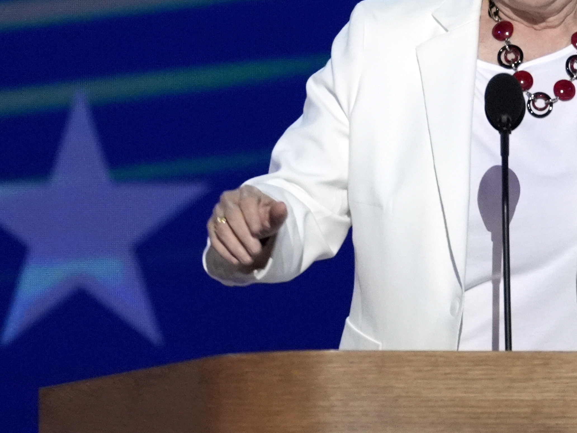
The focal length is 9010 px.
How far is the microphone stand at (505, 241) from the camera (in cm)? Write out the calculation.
Edges: (504, 131), (507, 350)
Actual size across the line of sight ≈ 23.3 cm
Size in pixels = √((507 − 504)² + (350 − 131)²) = 219 px
Distance = focal length × actual size ÷ size in pixels = 9010 × 23.3 ÷ 219 = 958.6 cm
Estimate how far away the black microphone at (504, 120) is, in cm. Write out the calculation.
Edges: (504, 74), (504, 348)
Actual size across the line of sight ≈ 29.2 cm
Size in pixels = 348 − 74 = 274 px
Distance = focal length × actual size ÷ size in pixels = 9010 × 29.2 ÷ 274 = 960.2 cm
